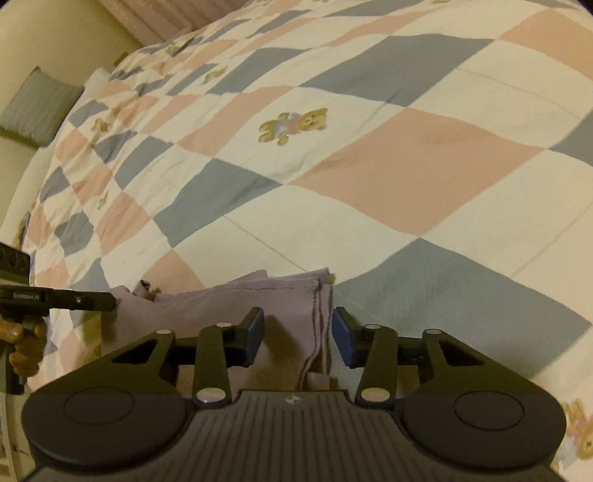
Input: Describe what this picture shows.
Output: Black gripper jaws are in the foreground over a bed covering with grey, pink and cream diamonds and small teddy bears, with a piece of mauve cloth lying on it and another black gripper tool held by a hand at the left.
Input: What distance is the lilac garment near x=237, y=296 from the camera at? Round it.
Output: approximately 18 cm
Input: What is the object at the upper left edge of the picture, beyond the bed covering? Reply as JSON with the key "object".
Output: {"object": "grey pillow"}
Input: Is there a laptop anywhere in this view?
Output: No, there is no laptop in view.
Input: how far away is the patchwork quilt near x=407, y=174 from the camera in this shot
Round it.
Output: approximately 19 cm
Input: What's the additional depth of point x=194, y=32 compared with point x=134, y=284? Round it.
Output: approximately 53 cm
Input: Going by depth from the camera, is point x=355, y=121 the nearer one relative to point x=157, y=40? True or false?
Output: true
